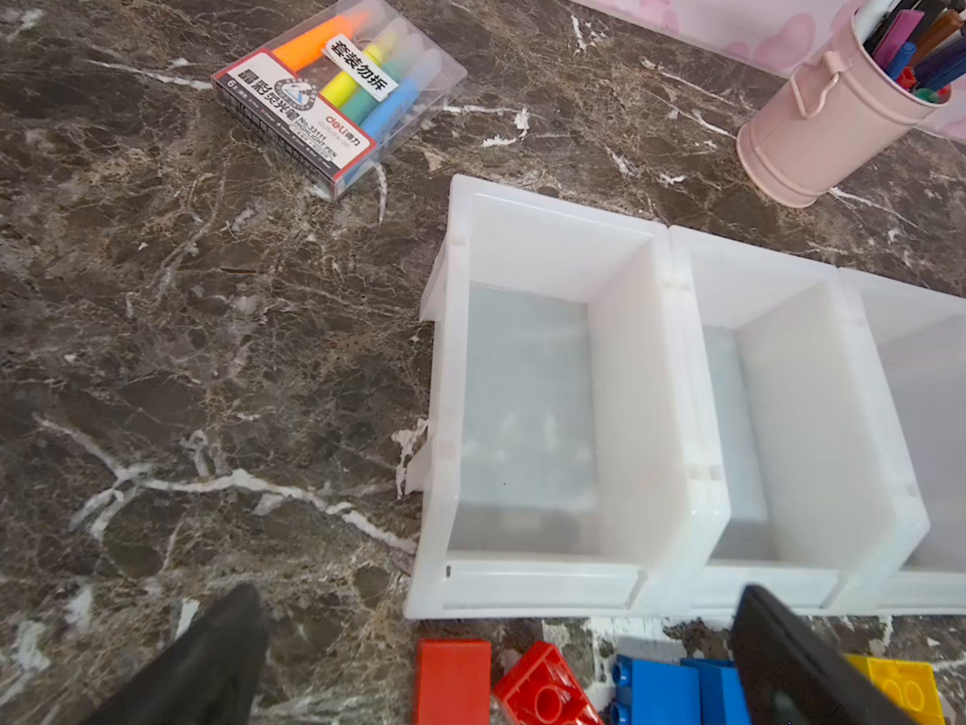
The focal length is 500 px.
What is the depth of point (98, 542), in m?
0.208
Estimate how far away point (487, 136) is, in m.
0.362
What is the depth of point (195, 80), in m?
0.305
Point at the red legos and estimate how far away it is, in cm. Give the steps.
Pixel: (452, 700)
Edge pixels: (414, 703), (490, 705)
Size in pixels = √((490 - 414)² + (705 - 703)²) = 76 px
Physical size ≈ 3.3 cm
Distance from the camera = focal length · physical size / size in pixels = 500 · 3.3 / 76 = 21.7 cm
